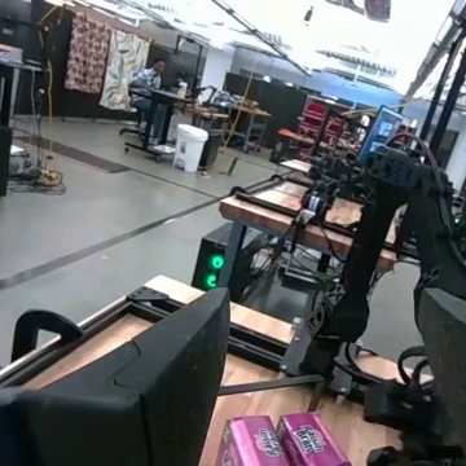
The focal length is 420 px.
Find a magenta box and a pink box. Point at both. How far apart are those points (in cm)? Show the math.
Magenta box: pixel (306, 438), depth ≈ 37.4 cm
Pink box: pixel (251, 445), depth ≈ 34.6 cm
Difference in the image plane ≈ 4.7 cm
Depth difference = 37.4 - 34.6 = 2.8 cm
Straight-line distance = √(difference in the image plane² + depth difference²) = √(4.7² + 2.8²) = 5.5 cm
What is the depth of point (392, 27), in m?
5.024
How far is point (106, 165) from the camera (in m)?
5.133
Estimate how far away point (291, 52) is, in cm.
540.4
